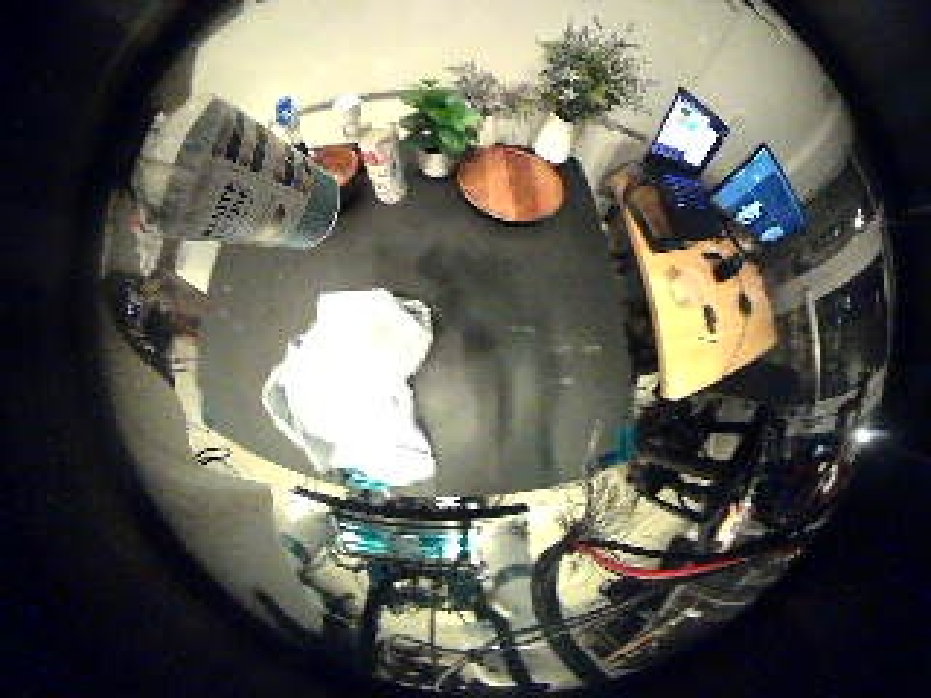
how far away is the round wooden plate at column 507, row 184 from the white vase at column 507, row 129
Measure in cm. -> 27.9
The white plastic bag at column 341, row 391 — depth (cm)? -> 27.5
